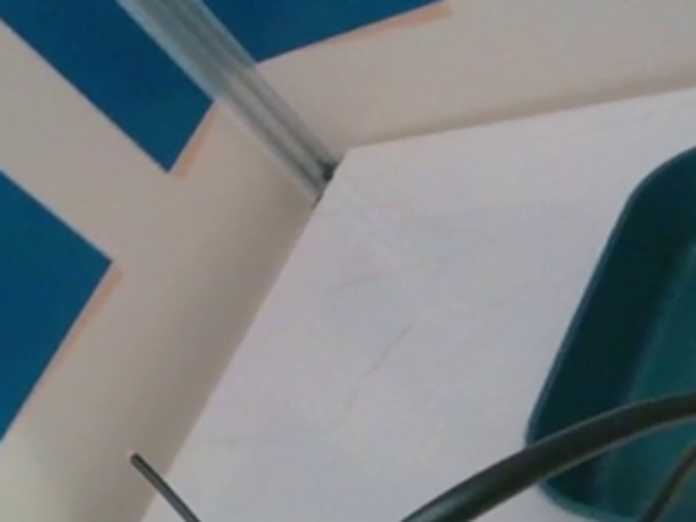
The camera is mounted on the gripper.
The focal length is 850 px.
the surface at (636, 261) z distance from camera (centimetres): 52
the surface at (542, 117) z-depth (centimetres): 75
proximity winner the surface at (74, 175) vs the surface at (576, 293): surface at (576, 293)
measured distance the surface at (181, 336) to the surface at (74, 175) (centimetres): 19
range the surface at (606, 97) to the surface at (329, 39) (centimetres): 25
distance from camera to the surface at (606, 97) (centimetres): 72
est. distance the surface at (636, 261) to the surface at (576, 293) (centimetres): 8
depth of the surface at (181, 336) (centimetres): 85
